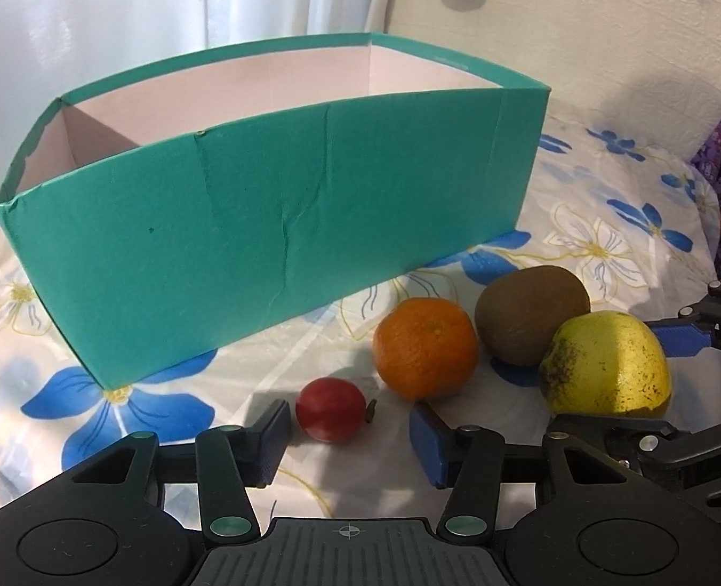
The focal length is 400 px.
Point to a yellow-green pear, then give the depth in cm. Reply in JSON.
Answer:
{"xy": [608, 362], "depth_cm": 12.8}

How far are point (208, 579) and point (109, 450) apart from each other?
5.0cm

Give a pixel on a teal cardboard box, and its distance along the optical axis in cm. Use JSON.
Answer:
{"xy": [267, 218], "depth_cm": 15.3}

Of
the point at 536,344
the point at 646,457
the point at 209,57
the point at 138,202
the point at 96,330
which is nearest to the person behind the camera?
the point at 646,457

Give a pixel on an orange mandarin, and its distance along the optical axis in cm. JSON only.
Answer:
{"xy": [425, 347], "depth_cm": 15.3}

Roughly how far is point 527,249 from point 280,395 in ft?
0.622

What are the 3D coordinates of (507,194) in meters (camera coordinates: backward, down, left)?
(-0.239, -0.064, -0.094)

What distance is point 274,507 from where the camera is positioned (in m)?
0.133

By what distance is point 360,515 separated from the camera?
133 mm

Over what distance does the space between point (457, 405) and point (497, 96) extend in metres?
0.154

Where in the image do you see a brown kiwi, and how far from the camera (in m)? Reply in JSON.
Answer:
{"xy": [531, 312], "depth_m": 0.166}

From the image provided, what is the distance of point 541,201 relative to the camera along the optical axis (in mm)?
311

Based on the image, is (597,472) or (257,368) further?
(257,368)

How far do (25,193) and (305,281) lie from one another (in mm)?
130

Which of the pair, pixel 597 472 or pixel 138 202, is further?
pixel 138 202

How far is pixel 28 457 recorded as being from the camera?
0.127 m

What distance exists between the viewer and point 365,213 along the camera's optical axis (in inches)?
7.16

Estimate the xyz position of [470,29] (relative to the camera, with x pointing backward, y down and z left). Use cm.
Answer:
(-58.2, -47.5, -20.0)

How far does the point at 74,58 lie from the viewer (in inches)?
10.09

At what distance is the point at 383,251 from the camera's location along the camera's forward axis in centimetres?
20.7

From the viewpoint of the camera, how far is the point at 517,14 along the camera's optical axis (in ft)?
1.701

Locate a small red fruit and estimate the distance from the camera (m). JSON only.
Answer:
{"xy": [331, 409], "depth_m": 0.146}
